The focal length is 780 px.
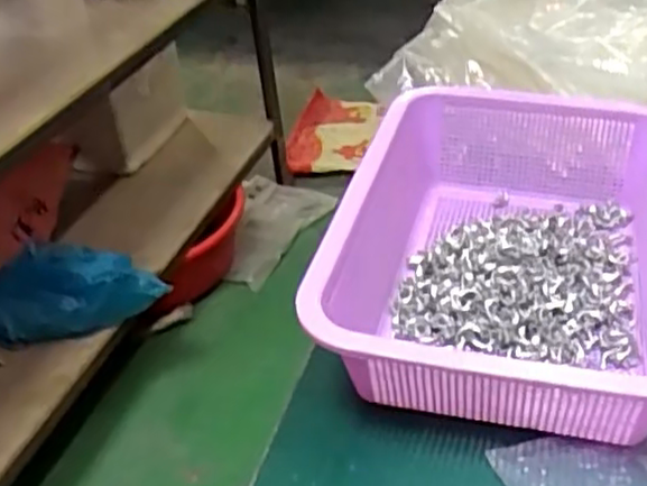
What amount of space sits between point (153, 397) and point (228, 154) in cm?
57.5

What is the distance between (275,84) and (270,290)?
2.704 ft

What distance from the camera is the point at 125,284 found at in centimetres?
123.8

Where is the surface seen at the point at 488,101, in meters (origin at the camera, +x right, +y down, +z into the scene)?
(0.124, -0.107, 0.576)

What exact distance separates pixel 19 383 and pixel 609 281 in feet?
3.221

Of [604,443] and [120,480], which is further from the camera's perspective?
[120,480]

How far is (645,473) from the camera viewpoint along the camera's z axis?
394 mm

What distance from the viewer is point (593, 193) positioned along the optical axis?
0.589 m

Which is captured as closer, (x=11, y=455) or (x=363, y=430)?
(x=363, y=430)

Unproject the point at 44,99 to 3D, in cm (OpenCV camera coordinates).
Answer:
(-40.9, -21.2, 118.4)

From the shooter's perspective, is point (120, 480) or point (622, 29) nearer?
point (622, 29)

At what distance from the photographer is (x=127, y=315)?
1248mm

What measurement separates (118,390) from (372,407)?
111.1cm

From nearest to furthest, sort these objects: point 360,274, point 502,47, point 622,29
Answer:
point 360,274 → point 502,47 → point 622,29

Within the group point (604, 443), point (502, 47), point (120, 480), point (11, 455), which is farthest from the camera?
point (120, 480)

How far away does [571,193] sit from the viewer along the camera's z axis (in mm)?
591

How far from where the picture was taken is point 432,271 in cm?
52.3

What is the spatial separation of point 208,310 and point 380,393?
3.832 ft

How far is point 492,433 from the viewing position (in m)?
0.431

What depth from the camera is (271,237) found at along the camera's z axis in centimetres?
171.2

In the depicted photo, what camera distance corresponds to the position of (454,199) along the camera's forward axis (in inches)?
24.25

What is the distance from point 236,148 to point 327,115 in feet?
1.615

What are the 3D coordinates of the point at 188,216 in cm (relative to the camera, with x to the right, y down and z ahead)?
(-25.9, -5.2, 153.8)
